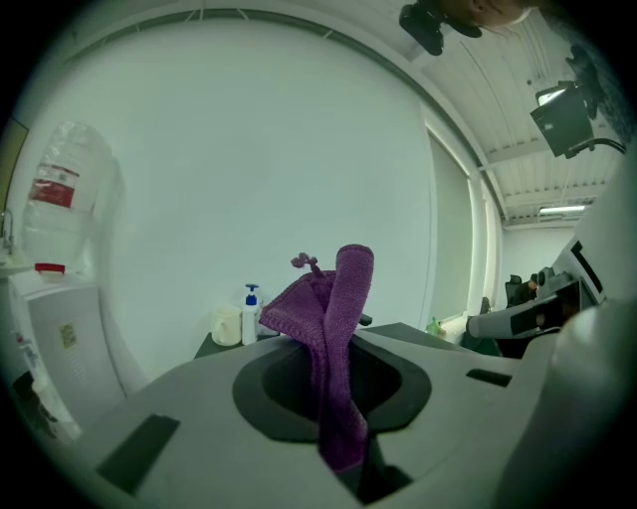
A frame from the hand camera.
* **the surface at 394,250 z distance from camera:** 69 centimetres
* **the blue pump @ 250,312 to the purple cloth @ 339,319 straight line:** 40 centimetres
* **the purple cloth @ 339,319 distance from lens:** 9 centimetres
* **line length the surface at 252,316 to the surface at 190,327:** 23 centimetres
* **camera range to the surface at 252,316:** 40 centimetres
